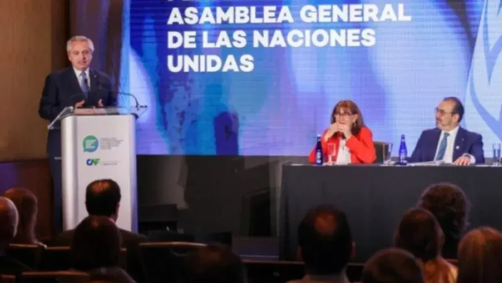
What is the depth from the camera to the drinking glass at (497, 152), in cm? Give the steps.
Edge pixels: (497, 142), (497, 165)
Real size across the line of sight ~ 15.3 cm
Size in pixels = 165 - 142 = 23 px
Focal length ~ 1620 px
Distance from the camera = focal length * real size / size in pixels = 1620 * 15.3 / 23 = 1077.7 cm
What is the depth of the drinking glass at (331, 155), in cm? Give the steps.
Edge pixels: (332, 142), (331, 165)
Real size across the line of sight ~ 15.9 cm
Size in pixels = sqrt((332 - 331)**2 + (165 - 142)**2) = 23 px
Distance from the camera = focal length * real size / size in pixels = 1620 * 15.9 / 23 = 1119.9 cm
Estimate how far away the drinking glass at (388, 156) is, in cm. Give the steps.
Edge pixels: (387, 143), (388, 165)
Real size across the line of sight ~ 15.6 cm
Size in pixels = sqrt((388 - 387)**2 + (165 - 143)**2) = 22 px
Distance from the camera = focal length * real size / size in pixels = 1620 * 15.6 / 22 = 1148.7 cm
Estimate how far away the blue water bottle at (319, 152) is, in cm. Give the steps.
Edge pixels: (320, 135), (319, 165)
Real size across the line of sight ~ 20.3 cm
Size in pixels = sqrt((320 - 319)**2 + (165 - 135)**2) = 30 px
Distance from the camera = focal length * real size / size in pixels = 1620 * 20.3 / 30 = 1096.2 cm
